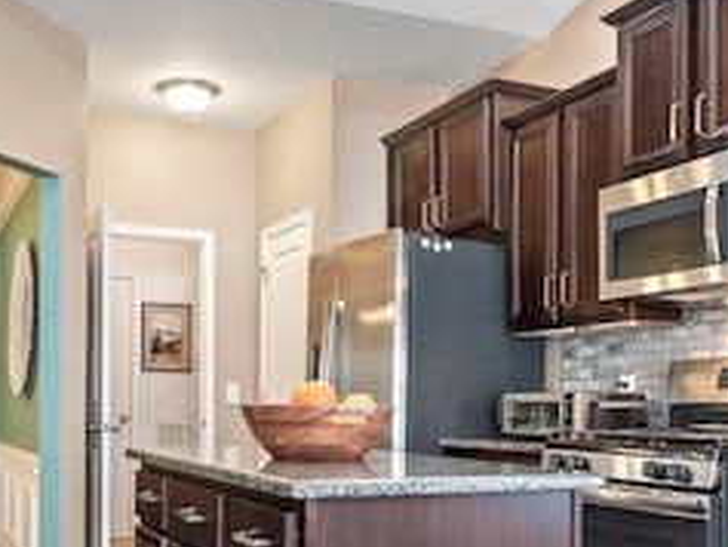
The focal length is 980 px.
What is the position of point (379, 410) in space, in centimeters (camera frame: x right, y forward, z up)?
(4, 243, -35)

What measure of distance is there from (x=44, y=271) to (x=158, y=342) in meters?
3.46

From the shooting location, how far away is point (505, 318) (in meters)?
4.65

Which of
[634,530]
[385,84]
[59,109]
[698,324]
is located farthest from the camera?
[385,84]

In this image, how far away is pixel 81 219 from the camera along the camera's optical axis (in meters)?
4.71

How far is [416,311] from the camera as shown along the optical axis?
4389 millimetres

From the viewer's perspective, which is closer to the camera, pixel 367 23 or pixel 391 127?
pixel 367 23

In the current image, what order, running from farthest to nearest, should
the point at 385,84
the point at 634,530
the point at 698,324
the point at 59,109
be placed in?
the point at 385,84 > the point at 59,109 > the point at 698,324 > the point at 634,530

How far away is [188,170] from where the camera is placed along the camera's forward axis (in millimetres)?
6403

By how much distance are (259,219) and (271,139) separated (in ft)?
1.75

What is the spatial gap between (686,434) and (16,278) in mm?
4070

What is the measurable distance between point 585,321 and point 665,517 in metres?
1.29

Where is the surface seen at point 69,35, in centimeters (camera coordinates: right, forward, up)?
(-140, 473, 110)

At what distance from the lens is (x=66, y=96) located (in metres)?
4.68

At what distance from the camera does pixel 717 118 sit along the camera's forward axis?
3403 mm

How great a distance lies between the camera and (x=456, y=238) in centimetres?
488

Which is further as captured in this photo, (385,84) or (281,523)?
(385,84)

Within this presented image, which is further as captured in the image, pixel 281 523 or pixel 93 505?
pixel 93 505

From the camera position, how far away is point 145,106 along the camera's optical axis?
5.95m

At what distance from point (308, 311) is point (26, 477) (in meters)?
1.85

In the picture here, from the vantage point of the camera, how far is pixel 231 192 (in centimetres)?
651

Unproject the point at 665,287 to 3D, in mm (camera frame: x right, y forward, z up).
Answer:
(1057, 3502, -61)

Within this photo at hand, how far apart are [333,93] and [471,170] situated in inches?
43.8
